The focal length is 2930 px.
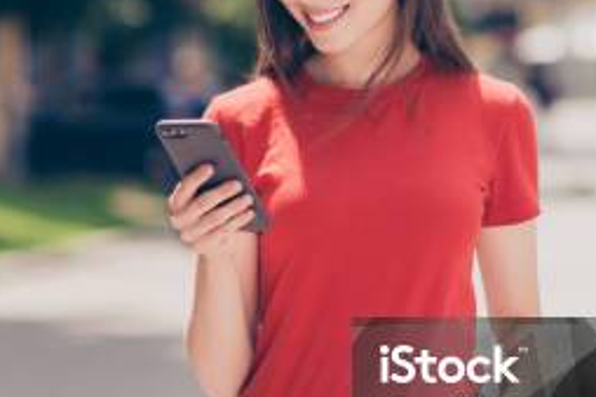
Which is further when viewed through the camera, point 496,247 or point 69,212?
point 69,212

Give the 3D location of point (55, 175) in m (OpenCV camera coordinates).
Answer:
(-3.09, -0.30, 37.28)

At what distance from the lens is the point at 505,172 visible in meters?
3.90

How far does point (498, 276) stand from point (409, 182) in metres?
0.24

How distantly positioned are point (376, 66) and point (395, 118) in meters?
0.12

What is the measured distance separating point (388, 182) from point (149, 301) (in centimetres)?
1680

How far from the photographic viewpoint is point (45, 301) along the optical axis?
20.7 meters

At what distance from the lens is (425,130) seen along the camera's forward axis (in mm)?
3825

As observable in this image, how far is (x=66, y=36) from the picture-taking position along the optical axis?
1437 inches

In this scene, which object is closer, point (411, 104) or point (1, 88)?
point (411, 104)

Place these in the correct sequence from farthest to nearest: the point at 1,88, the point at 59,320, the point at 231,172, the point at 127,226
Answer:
1. the point at 1,88
2. the point at 127,226
3. the point at 59,320
4. the point at 231,172

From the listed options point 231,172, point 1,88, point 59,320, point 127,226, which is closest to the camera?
point 231,172

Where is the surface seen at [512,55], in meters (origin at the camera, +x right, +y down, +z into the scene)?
(2.76, -1.84, 37.82)

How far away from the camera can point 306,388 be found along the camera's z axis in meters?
3.82

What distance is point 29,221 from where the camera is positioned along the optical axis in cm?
2794

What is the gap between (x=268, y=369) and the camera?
12.6 ft

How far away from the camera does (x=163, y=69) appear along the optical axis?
1816 inches

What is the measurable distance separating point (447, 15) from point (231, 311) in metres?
0.51

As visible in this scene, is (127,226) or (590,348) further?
(127,226)

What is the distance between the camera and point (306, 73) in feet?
13.0

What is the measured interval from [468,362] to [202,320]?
353mm

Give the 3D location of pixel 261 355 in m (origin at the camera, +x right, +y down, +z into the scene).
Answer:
(-0.05, 0.21, 3.87)

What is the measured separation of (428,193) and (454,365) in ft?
0.76
